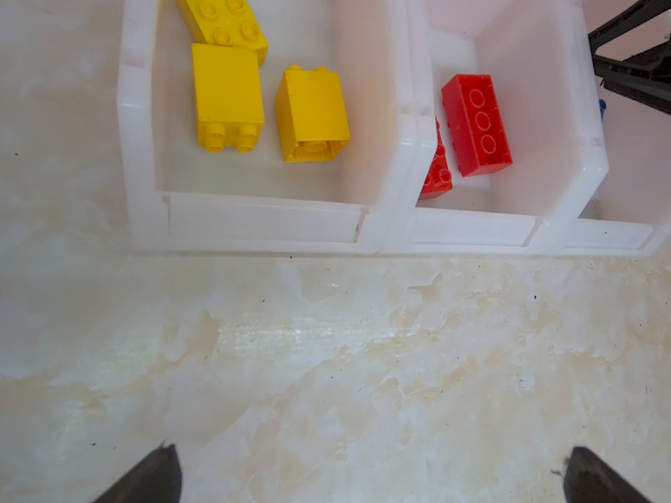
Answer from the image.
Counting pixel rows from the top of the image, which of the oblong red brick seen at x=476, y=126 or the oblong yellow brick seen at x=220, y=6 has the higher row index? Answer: the oblong red brick
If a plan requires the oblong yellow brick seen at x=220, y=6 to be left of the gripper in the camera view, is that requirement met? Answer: yes
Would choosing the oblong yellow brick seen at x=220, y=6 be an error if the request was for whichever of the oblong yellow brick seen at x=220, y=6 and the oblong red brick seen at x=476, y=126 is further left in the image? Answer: no
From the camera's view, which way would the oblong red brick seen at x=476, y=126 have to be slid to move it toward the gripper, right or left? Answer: left
